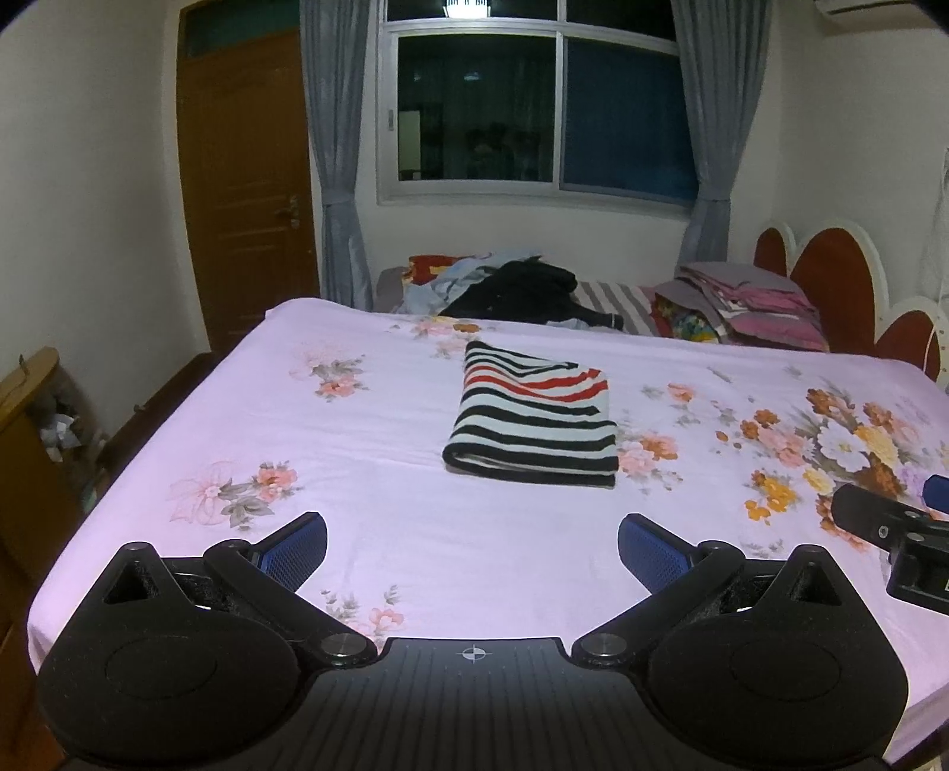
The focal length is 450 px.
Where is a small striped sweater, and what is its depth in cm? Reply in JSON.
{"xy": [532, 419], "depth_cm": 56.4}
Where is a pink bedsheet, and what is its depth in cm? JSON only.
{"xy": [331, 413], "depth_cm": 62.5}
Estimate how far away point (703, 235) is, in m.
1.939
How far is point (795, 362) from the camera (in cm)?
83.4
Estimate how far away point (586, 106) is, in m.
1.763
